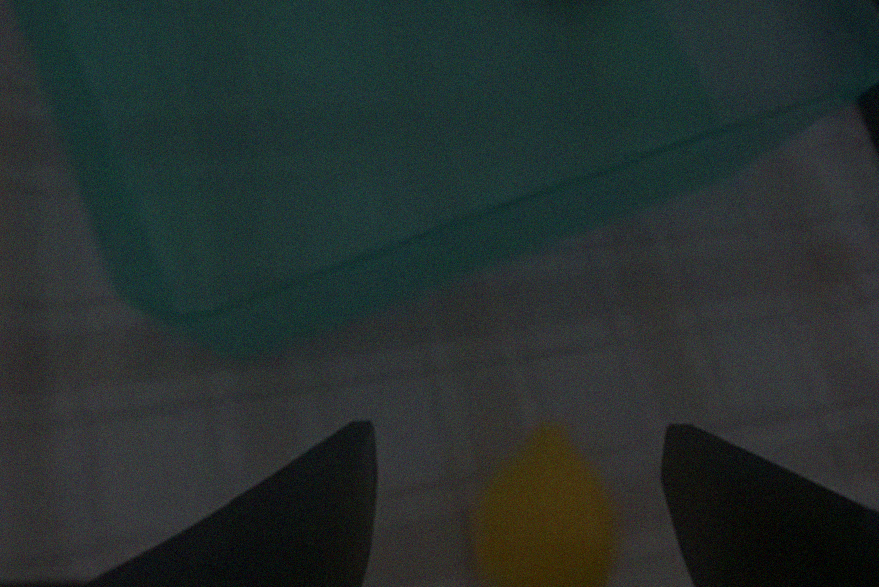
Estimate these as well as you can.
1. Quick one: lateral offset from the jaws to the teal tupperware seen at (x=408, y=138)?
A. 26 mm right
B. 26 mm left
B.
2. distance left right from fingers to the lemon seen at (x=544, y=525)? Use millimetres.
16 mm right
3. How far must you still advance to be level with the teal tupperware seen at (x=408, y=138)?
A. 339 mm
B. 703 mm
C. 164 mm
C.
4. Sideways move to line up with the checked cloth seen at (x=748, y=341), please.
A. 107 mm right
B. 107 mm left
A.
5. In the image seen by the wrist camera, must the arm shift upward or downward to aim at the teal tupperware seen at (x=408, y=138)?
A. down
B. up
B.
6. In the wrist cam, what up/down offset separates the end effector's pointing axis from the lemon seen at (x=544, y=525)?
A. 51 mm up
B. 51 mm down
B.
